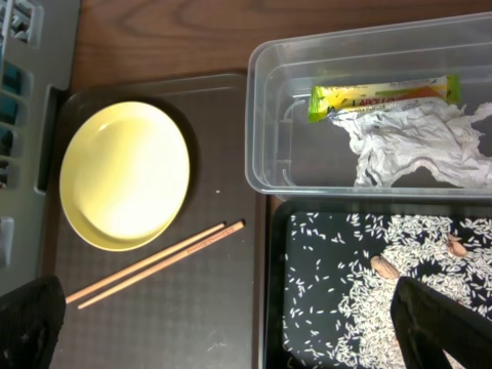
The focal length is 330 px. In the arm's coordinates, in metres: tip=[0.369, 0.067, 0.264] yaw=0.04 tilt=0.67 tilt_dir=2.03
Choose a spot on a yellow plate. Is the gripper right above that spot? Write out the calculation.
Yellow plate: pixel (125, 170)
Spot straight below the gripper: (305, 259)
Offset right in the picture: about -0.219 m
Offset up in the picture: about 0.107 m
Picture right, in the arm's axes = (cos(yaw), sin(yaw)) = (cos(0.04), sin(0.04)) = (0.999, 0.040)
Picture up, in the arm's axes = (-sin(yaw), cos(yaw)) = (-0.040, 0.999)
Move = offset right * picture right + offset up * picture up = -0.219 * (0.999, 0.040) + 0.107 * (-0.040, 0.999) = (-0.223, 0.098) m
New position = tip + move = (0.369, 0.067) + (-0.223, 0.098) = (0.146, 0.165) m
Length of the move = sqrt((-0.223)^2 + 0.098^2) = 0.244 m
Lined up (within 0.02 m)? 0.244 >= 0.02, so no
